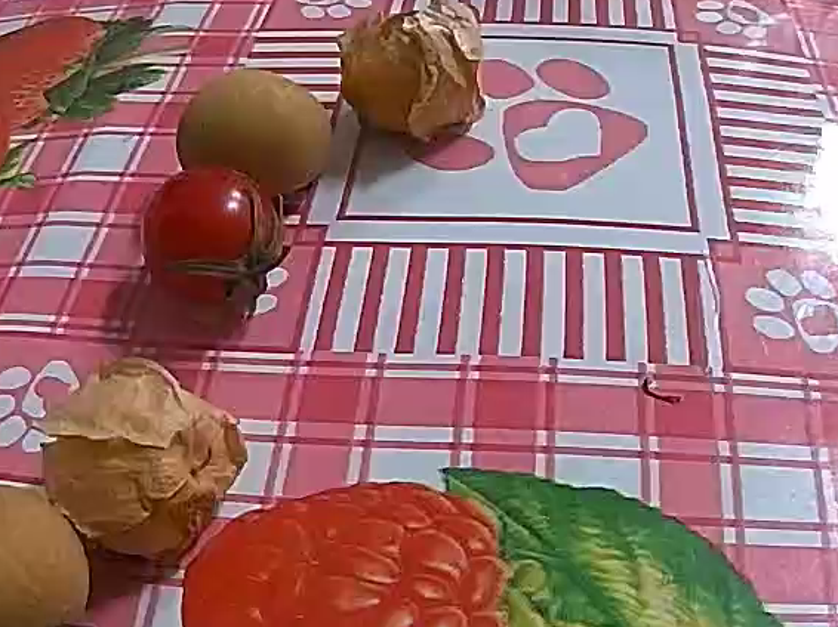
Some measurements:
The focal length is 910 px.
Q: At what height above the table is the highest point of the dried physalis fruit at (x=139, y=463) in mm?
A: 22mm.
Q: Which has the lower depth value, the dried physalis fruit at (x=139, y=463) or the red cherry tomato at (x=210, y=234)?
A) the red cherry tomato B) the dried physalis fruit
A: B)
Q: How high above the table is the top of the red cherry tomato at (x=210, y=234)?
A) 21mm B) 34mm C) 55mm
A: A)
